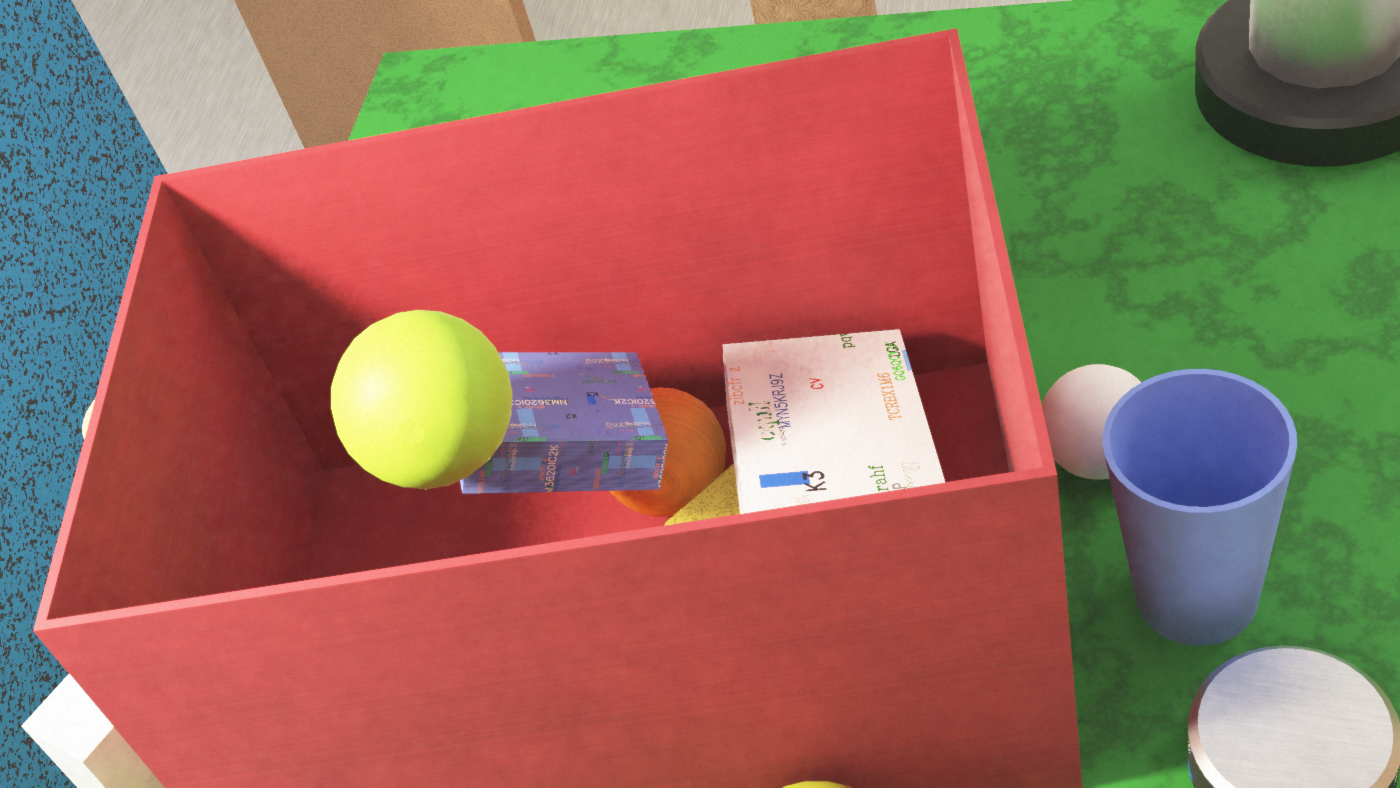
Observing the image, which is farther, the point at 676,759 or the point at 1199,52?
the point at 1199,52

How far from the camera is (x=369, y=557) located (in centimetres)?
93.9

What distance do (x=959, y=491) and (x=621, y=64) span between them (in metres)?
0.644

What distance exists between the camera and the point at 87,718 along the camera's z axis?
820 millimetres

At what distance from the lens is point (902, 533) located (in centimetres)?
63.3

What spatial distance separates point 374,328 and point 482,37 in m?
1.793

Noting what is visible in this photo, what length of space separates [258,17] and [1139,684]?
78.78 inches

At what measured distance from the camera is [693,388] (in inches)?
37.40

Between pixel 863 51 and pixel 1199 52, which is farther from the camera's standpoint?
pixel 1199 52

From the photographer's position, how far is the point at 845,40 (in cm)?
115.9

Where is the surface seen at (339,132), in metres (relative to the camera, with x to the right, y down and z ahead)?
(-0.540, -0.392, 2.645)

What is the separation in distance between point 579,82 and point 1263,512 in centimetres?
61.2

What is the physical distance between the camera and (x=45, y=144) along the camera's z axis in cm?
124.1

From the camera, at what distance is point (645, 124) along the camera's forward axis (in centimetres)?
81.7

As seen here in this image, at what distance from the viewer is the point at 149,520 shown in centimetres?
76.1

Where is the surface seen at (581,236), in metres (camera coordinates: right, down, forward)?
(-0.058, -0.077, 0.866)

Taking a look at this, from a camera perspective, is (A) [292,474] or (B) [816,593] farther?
(A) [292,474]
